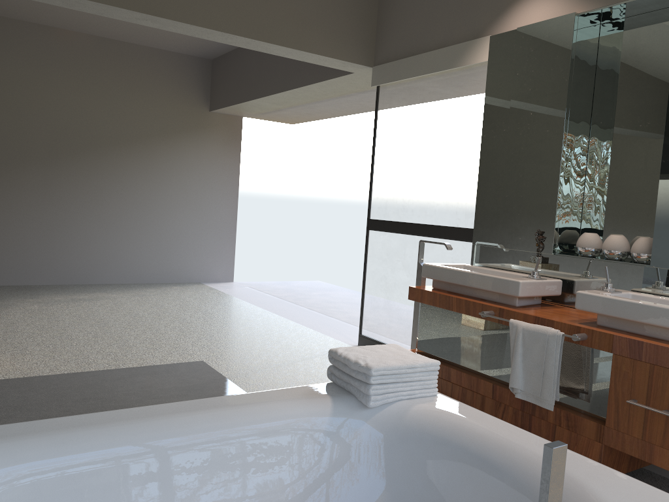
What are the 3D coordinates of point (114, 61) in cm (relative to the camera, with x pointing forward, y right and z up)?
(707, -268, 224)

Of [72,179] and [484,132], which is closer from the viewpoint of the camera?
[484,132]

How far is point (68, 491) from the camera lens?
1.51m

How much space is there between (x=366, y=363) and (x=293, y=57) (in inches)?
127

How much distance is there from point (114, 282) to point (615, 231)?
19.7 ft

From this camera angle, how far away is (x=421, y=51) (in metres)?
4.24

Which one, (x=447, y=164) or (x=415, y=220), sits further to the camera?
(x=415, y=220)

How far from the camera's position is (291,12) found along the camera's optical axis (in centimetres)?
428

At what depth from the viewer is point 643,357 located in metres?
2.36

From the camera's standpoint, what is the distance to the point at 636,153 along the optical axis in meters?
3.10

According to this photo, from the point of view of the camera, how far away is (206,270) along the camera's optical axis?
7.96 metres

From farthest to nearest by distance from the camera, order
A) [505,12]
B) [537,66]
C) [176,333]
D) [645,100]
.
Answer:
[176,333], [505,12], [537,66], [645,100]

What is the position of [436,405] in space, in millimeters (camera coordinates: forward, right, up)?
(2011, 355, -557)

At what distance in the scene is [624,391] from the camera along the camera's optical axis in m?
2.43

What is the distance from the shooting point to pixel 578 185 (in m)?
3.32

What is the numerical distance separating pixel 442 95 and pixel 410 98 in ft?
2.08

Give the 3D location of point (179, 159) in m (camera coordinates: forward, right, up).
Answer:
(7.62, -2.03, 1.13)

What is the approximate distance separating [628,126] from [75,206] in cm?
608

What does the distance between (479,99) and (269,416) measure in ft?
17.4

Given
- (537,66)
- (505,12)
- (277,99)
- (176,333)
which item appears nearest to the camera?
(537,66)

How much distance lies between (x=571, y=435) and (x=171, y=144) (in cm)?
626

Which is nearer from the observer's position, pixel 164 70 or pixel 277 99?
pixel 277 99

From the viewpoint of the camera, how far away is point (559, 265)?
10.6 feet
